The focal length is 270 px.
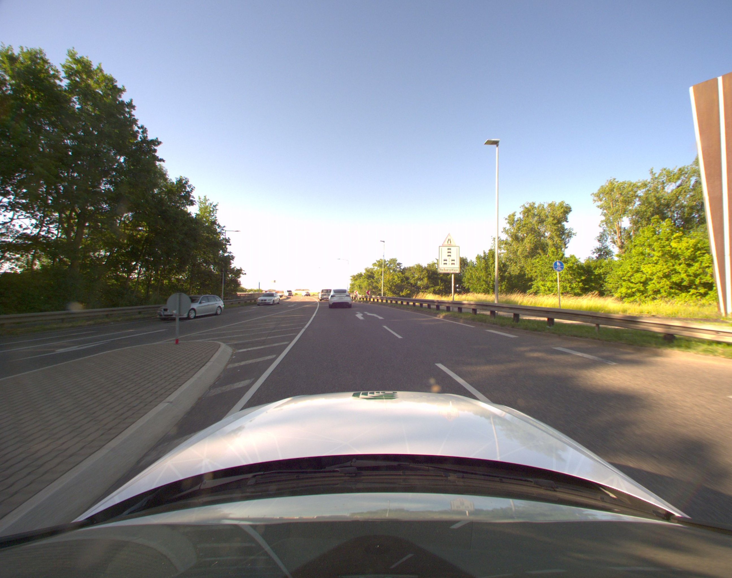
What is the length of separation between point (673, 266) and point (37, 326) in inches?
2440

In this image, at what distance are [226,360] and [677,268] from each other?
51782 millimetres

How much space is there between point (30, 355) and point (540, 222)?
239 feet

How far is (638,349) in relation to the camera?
6001 millimetres

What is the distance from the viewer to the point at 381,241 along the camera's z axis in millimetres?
38161

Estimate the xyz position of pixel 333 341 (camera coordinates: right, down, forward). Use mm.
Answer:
(-1103, 1586, 8091)

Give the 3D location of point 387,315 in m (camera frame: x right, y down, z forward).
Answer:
(0.91, 1.61, 15.78)

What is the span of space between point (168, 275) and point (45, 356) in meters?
24.4

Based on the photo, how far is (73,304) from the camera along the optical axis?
52.3ft

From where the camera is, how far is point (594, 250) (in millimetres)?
63069

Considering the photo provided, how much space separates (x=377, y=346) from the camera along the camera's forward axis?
7.22 metres

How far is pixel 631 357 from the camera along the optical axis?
560 centimetres

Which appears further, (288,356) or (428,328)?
(428,328)

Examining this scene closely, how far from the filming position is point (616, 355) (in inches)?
228

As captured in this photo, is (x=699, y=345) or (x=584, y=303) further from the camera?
(x=584, y=303)

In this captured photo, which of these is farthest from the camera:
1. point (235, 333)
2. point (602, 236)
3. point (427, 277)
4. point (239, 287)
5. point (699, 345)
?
point (602, 236)

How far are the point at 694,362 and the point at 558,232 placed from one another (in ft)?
202

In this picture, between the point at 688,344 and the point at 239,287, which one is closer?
the point at 688,344

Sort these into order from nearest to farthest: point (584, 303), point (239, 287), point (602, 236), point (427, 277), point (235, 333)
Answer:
1. point (235, 333)
2. point (584, 303)
3. point (239, 287)
4. point (427, 277)
5. point (602, 236)

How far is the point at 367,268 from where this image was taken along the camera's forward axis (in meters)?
61.1

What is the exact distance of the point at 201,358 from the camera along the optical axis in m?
5.66

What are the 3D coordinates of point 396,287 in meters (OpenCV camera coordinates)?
(4.46, -0.05, 48.89)

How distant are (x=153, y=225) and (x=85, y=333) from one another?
8.53 metres
